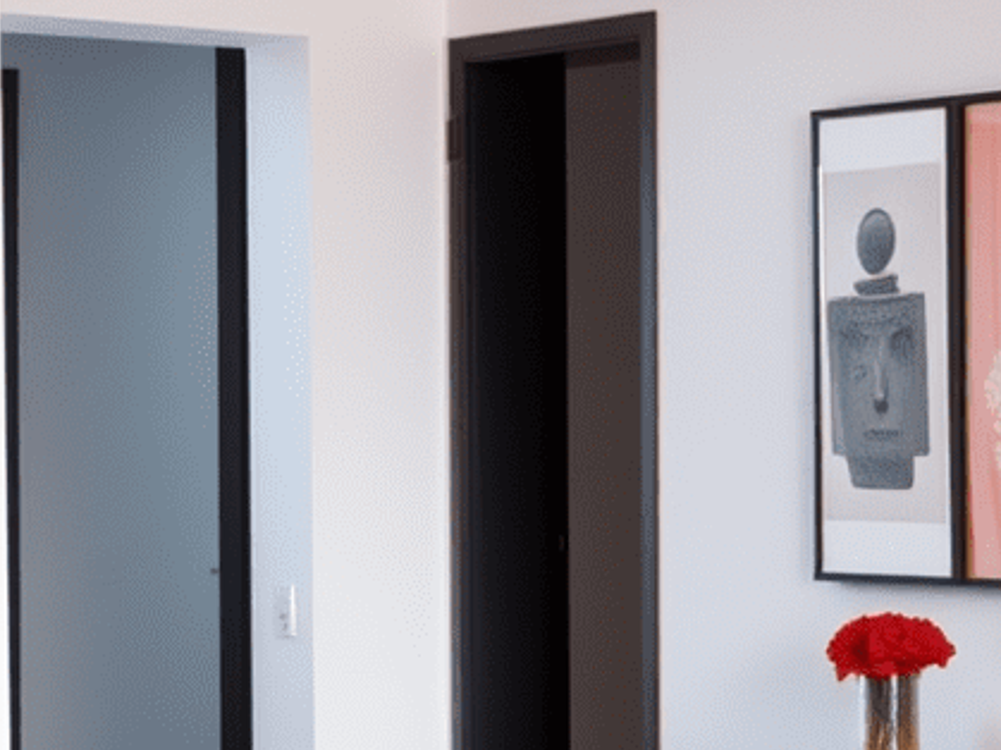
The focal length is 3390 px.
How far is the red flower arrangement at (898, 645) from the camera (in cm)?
602.7
